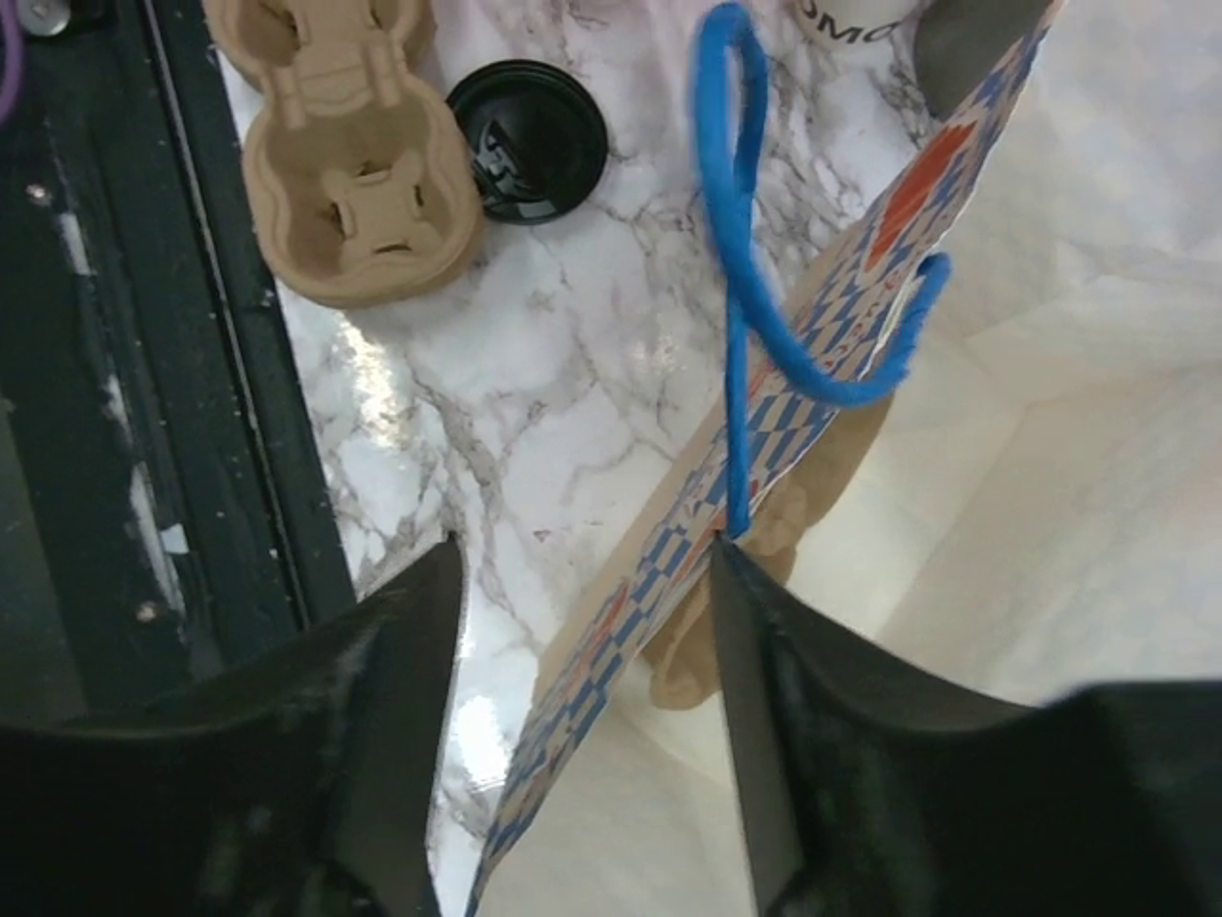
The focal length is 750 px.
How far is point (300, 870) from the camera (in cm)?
7.3
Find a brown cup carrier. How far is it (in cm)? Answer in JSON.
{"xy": [363, 191], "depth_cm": 39.9}
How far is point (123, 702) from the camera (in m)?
0.412
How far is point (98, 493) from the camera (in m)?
0.414
